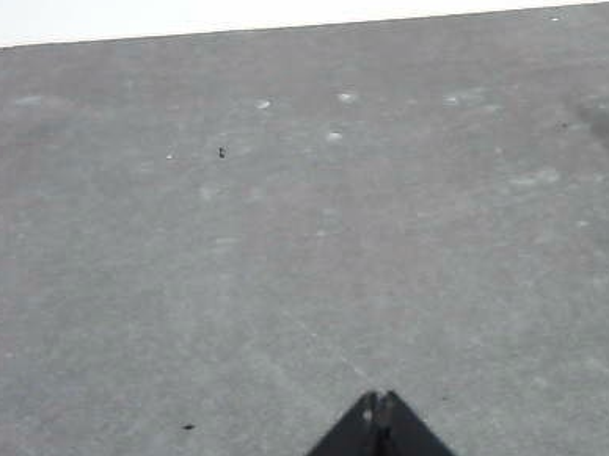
**Question:** Looking at this photo, is the point at (x=156, y=271) farther from the camera than the point at (x=278, y=364)?
**Answer:** yes

**Question:** what is distance of the point at (x=496, y=232) to the camera
Report lengths in meters. Round it.
**Answer:** 0.37

**Question:** Depth estimate for the point at (x=280, y=405), please. Report lengths in meters. Round it.
**Answer:** 0.28

**Question:** delta depth the point at (x=510, y=57) vs the point at (x=5, y=303) (meters)? Round it.
**Answer:** 0.24

**Question:** How far away from the viewer does the point at (x=80, y=119) sit (meters)? Round it.
**Answer:** 0.54

